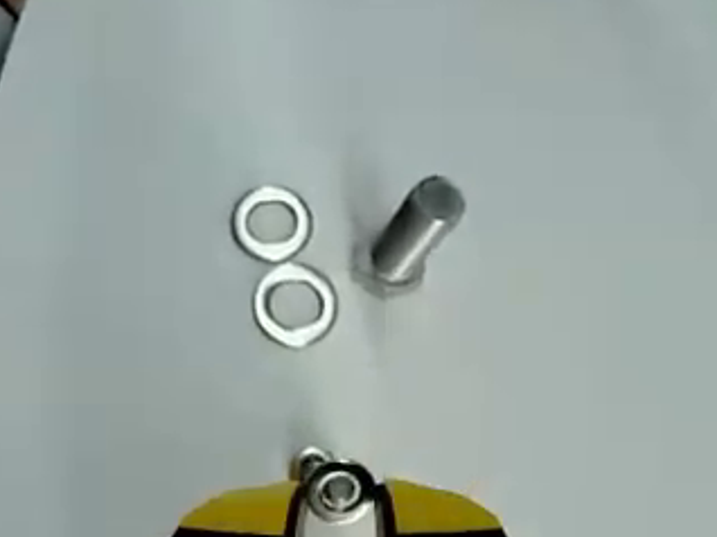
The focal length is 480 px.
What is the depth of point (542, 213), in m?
0.241
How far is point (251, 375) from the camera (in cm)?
19.1
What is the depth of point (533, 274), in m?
0.227
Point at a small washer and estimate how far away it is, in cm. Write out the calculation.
Position in the image: (269, 195)
Edge pixels: (245, 196), (299, 251)
Apparent span = √((299 - 245)² + (251 - 196)²) = 77 px
Actual span ≈ 3.6 cm
Depth = focal length · actual span / apparent span = 480 · 3.6 / 77 = 22.4 cm
